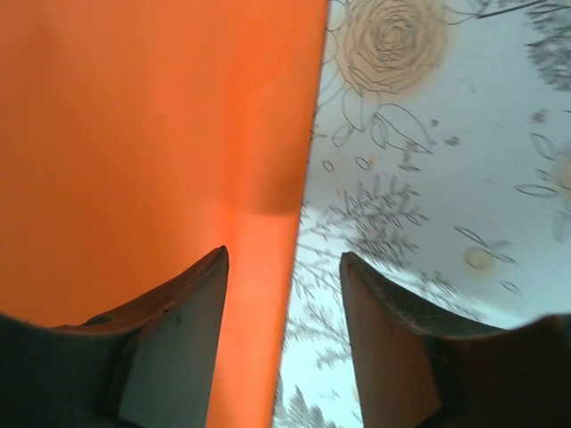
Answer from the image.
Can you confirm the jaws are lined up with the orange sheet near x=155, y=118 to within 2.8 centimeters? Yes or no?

No.

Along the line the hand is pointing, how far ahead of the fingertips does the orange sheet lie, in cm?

7

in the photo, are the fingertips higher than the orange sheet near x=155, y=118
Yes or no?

No.

